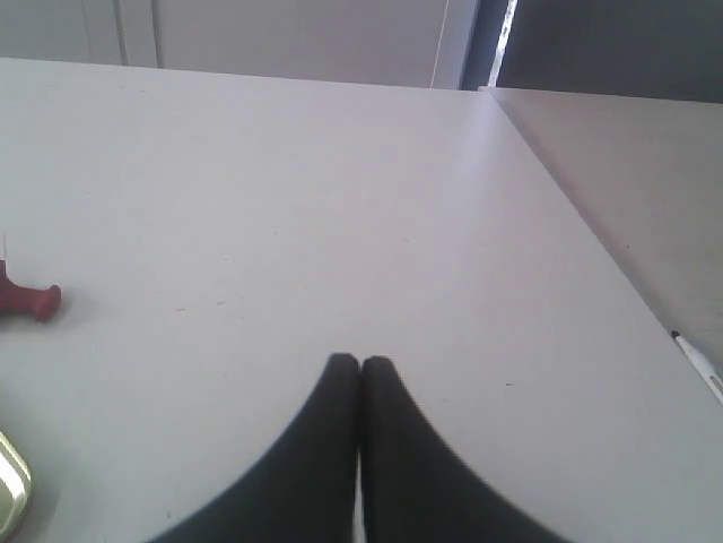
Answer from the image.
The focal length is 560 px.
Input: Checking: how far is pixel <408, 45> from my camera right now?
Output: about 99.5 centimeters
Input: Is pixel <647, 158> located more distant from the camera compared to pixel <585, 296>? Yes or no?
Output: yes
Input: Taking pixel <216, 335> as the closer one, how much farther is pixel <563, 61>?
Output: about 57.8 centimeters
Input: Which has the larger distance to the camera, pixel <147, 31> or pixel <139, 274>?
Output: pixel <147, 31>
